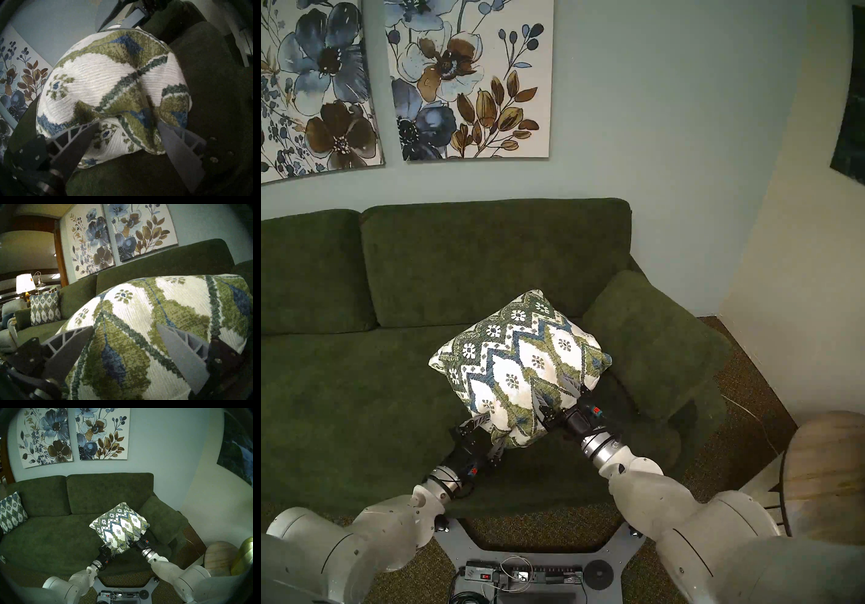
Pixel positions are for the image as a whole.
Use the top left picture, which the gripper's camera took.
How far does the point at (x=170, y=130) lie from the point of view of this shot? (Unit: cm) 8.6 cm.
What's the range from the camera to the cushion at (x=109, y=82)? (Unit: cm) 9.0 cm.
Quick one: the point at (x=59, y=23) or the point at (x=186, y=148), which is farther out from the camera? The point at (x=59, y=23).
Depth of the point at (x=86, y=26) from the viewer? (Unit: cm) 113.5 cm.
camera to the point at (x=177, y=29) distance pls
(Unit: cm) 31.9 cm.
